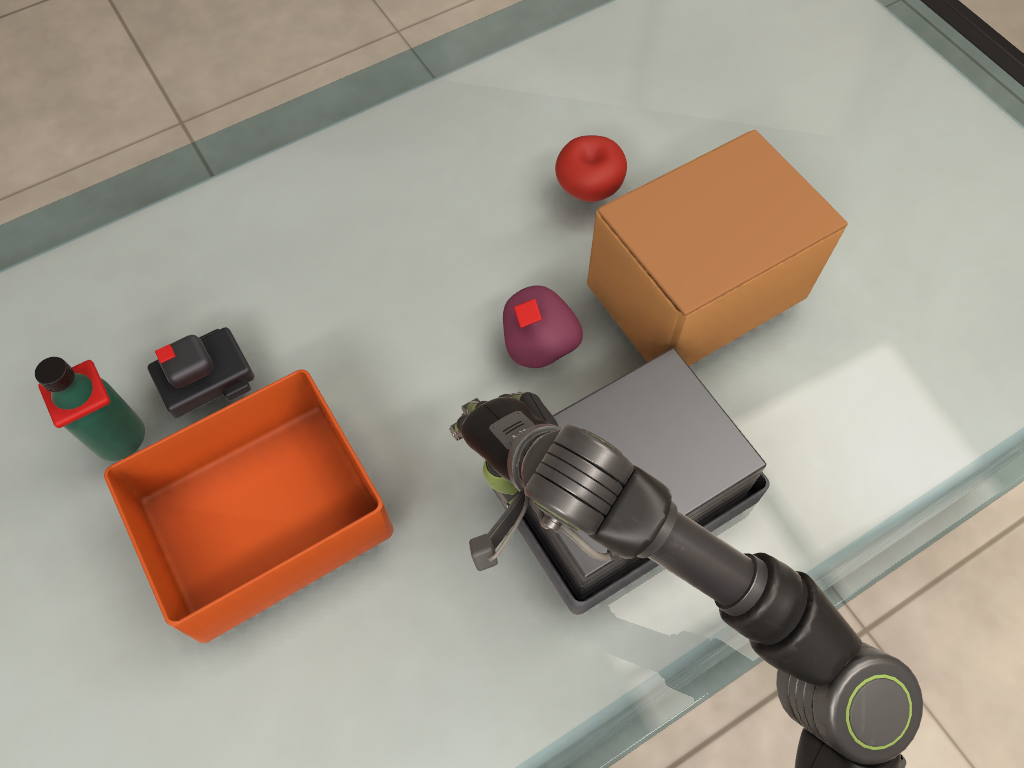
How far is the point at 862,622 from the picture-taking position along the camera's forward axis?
158.9cm

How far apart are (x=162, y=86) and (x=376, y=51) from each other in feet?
1.783

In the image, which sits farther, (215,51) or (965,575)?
(215,51)

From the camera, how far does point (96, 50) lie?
2250mm

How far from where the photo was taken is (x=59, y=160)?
208.5 cm

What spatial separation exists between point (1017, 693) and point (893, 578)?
270 millimetres

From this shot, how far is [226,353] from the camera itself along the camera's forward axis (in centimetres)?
98.3

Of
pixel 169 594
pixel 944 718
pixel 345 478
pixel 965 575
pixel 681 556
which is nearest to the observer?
pixel 681 556

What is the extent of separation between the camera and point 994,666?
1553mm

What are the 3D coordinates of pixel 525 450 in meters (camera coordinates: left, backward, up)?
(-0.011, -0.729, -0.056)

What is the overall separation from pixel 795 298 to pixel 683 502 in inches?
12.87

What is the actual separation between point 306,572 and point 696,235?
52.2 centimetres

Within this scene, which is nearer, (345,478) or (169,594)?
(169,594)

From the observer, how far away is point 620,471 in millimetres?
658

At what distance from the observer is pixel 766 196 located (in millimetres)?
930

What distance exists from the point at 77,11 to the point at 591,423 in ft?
7.094

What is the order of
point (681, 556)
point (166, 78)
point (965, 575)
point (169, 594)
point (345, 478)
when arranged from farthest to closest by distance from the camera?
point (166, 78)
point (965, 575)
point (345, 478)
point (169, 594)
point (681, 556)

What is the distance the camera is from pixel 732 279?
88.2cm

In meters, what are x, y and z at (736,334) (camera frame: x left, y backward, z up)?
(-0.258, -1.001, 0.057)

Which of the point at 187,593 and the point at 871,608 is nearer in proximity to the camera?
the point at 187,593

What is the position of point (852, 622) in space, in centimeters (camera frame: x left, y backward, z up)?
(-62.0, -158.9, -43.5)

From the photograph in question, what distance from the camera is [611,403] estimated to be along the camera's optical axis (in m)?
0.877

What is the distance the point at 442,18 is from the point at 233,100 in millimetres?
586
